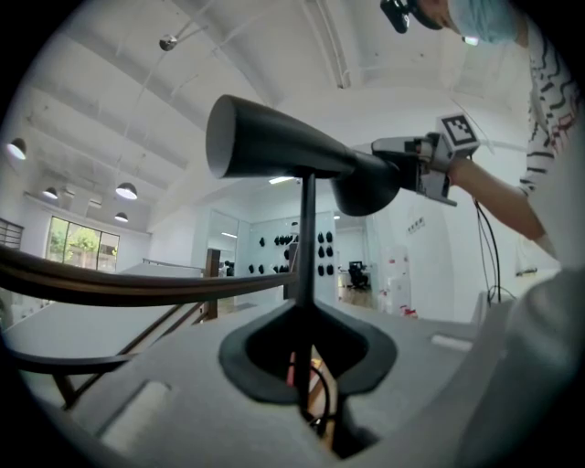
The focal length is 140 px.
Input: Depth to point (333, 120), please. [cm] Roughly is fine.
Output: 139 centimeters
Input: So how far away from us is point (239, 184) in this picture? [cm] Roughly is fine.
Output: 187 centimeters
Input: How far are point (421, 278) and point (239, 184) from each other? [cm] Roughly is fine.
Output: 270 centimeters
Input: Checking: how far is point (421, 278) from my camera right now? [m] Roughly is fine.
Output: 1.27 meters
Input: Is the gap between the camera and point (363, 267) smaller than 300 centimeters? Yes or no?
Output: no
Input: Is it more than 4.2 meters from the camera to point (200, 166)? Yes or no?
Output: no
